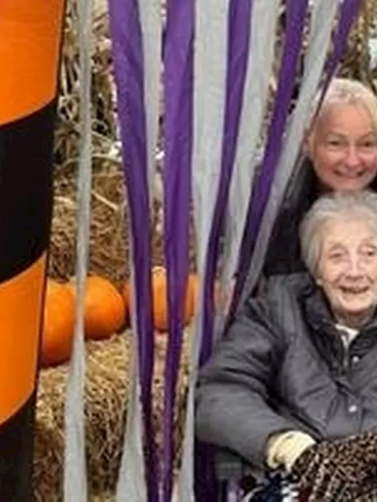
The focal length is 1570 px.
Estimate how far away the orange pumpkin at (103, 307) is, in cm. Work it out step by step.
Opposite edges: (101, 276), (101, 339)
Physical size: about 17.2 cm
Apparent size = 339 - 276 = 63 px
Depth = focal length * physical size / apparent size = 1570 * 17.2 / 63 = 428.6 cm
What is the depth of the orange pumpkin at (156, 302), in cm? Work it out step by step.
Opposite edges: (122, 295), (197, 295)
Physical size: about 20.1 cm
Apparent size = 197 - 122 = 75 px
Depth = focal length * physical size / apparent size = 1570 * 20.1 / 75 = 420.8 cm
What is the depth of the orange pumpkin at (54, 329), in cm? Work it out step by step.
Opposite edges: (62, 282), (54, 366)
Physical size: about 21.8 cm
Apparent size = sqrt((62 - 54)^2 + (366 - 282)^2) = 84 px
Depth = focal length * physical size / apparent size = 1570 * 21.8 / 84 = 407.5 cm
